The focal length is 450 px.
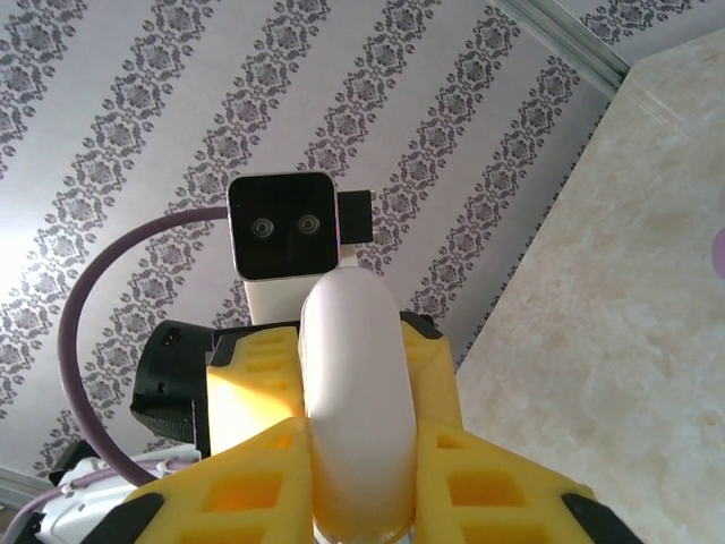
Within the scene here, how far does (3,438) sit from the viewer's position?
0.667 m

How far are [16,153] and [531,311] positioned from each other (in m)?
0.747

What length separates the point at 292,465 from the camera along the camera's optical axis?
0.072 meters

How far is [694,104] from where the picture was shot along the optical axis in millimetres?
533

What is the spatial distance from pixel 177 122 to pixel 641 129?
2.122 ft

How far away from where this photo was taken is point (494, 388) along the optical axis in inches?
24.31

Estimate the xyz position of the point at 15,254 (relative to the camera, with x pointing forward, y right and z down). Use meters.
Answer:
(0.628, -0.495, -0.032)

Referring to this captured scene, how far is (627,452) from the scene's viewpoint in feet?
1.324

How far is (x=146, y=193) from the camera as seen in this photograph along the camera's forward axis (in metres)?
0.646

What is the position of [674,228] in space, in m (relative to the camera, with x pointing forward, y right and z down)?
(0.475, 0.336, -0.052)

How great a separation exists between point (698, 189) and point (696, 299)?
0.443ft

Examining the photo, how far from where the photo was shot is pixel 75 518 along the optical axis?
33.3 cm

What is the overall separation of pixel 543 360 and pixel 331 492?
532mm

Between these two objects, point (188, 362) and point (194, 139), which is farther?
point (194, 139)

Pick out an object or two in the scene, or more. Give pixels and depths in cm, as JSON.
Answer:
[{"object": "case", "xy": [358, 397], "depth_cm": 8.7}]

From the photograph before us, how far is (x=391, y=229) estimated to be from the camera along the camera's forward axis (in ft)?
2.392

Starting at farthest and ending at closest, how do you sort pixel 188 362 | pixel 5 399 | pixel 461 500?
1. pixel 5 399
2. pixel 188 362
3. pixel 461 500

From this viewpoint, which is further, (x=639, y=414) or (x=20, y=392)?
(x=20, y=392)
